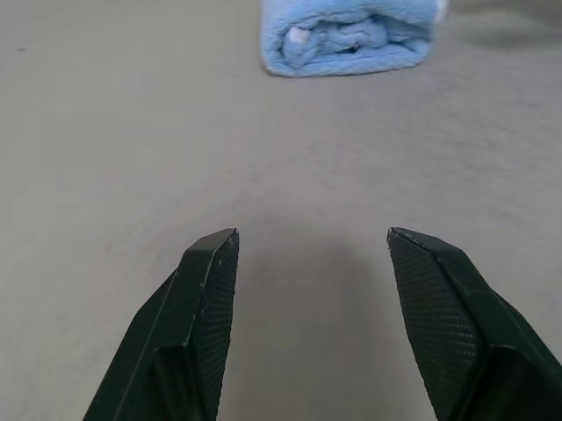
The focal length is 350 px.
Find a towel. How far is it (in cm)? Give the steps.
Location: (347, 36)
Opposite edges: (260, 38), (432, 38)
Apparent size = 432 - 260 = 172 px
Actual size: about 10.3 cm
Depth = focal length * actual size / apparent size = 350 * 10.3 / 172 = 21.0 cm
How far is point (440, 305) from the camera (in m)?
0.071
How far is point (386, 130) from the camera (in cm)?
19.4
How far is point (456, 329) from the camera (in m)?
0.065
